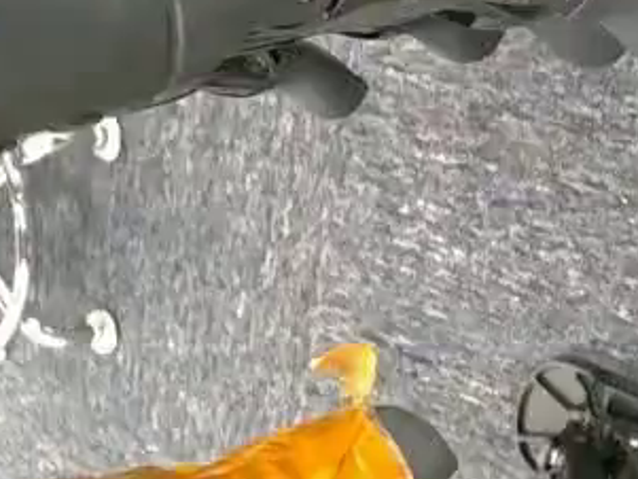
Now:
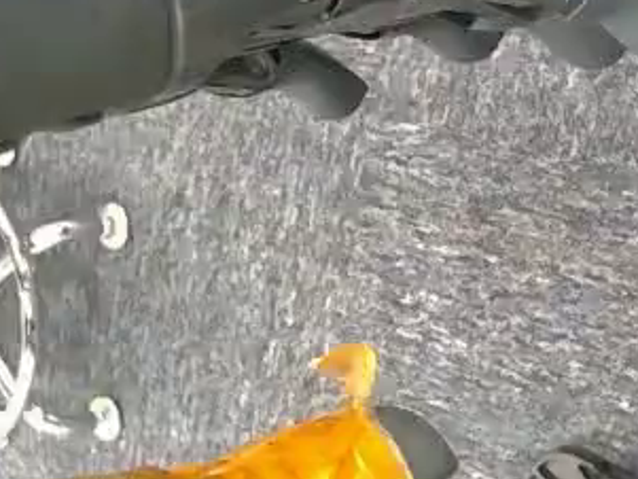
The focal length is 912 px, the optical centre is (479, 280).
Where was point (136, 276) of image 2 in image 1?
[130, 187]
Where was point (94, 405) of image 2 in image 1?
[91, 319]
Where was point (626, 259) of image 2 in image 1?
[627, 166]
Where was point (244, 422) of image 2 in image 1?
[241, 334]
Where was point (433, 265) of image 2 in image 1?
[431, 174]
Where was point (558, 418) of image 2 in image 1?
[556, 327]
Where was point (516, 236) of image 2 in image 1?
[515, 143]
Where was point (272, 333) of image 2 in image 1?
[268, 244]
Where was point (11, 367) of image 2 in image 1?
[7, 281]
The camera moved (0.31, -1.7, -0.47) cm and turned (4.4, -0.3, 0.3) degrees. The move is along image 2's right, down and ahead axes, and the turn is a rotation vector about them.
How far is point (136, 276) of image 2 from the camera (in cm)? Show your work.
In image 1: (130, 187)
Lens distortion: small
Without the rotation = (130, 187) rotated by (-4.4, 0.3, -0.3) degrees = (137, 259)
Disparity in y = 259 - 276 = -17 px
Pixels from centre = 259 - 280 = -21 px
Depth = (focal length * move down - pixels from centre * move ahead) / disparity = (912 * (-1.7) - (-21) * (-0.47)) / (-17) = (-1550.4 - 9.87) / (-17) = -1560.27 / (-17) = 91.8 cm
